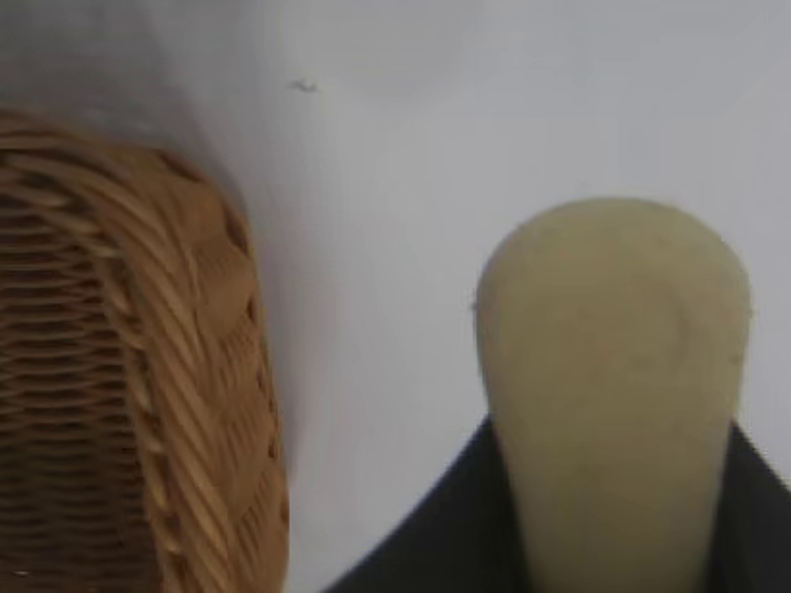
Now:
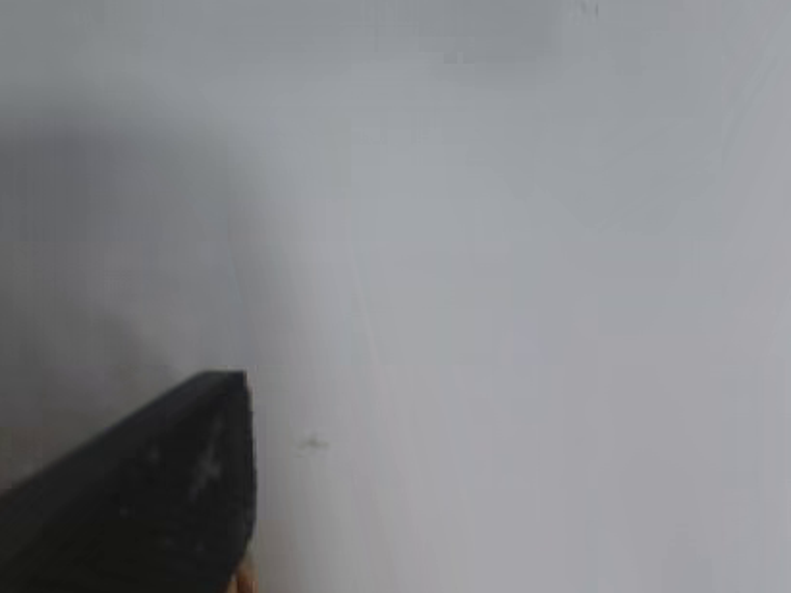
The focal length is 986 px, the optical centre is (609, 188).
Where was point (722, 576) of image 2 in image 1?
[747, 217]
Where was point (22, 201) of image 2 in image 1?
out of view
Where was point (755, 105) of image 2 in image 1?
out of view
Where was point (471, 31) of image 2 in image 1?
out of view
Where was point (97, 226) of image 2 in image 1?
out of view
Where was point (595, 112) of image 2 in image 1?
out of view
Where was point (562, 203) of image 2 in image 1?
out of view
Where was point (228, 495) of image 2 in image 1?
on the gripper
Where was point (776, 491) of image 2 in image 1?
out of view
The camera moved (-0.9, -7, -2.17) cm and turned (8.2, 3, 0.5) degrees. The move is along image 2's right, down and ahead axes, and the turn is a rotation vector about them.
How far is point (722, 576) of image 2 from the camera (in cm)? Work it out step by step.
Same point in image 1: (747, 217)
Lens distortion: small
Without the rotation = (747, 217) rotated by (-8.2, -3, -0.5) degrees = (697, 358)
Disparity in y = 358 - 576 = -218 px
Pixels from centre = 358 - 188 = 170 px
Depth = (focal length · move down - pixels from centre · move ahead) / disparity = (986 · (-7) - 170 · (-2.17)) / (-218) = (-6902 - (-368.9)) / (-218) = -6533.1 / (-218) = 30.0 cm
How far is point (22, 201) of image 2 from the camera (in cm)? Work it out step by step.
Same point in image 1: out of view, so can't triangulate
Depth by eye ≈ 29.0 cm
